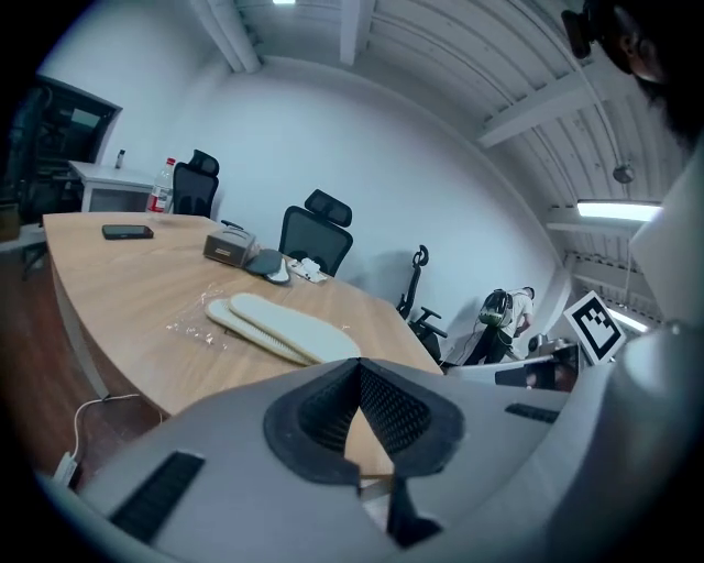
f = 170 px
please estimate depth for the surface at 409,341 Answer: 54.4 centimeters from the camera.
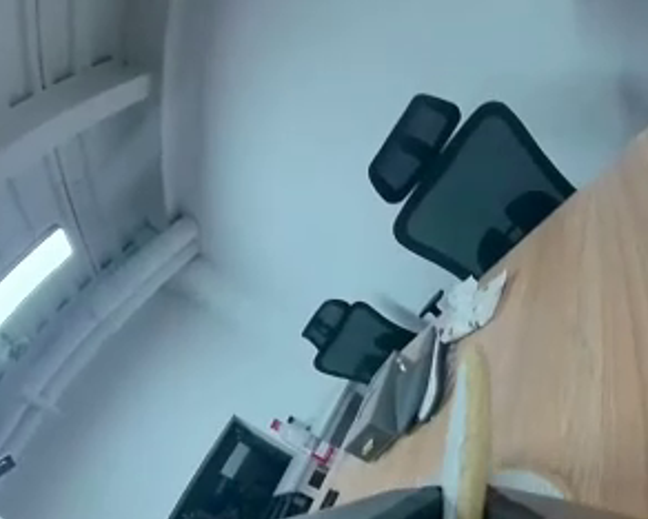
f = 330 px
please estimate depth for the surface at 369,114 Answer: 154.4 centimeters from the camera.
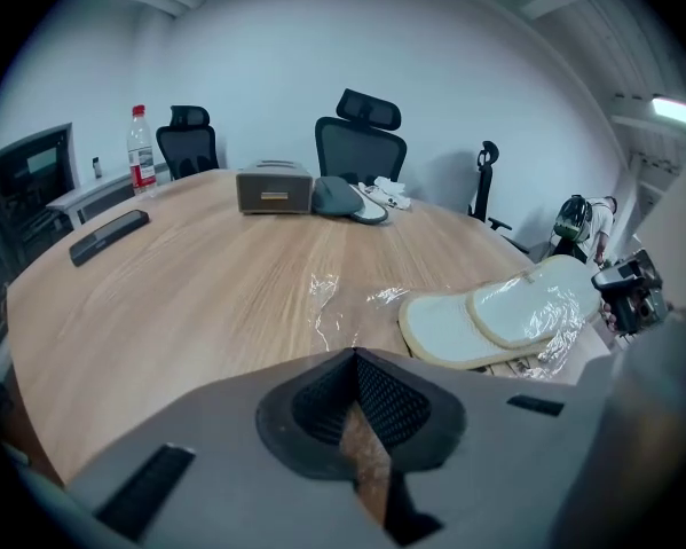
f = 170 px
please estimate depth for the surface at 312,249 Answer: 21.2 centimeters from the camera.
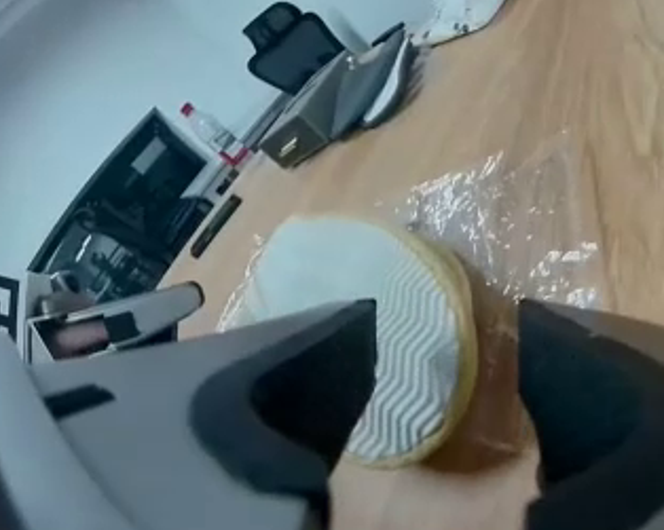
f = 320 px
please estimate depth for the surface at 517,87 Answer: 19.7 centimeters from the camera.
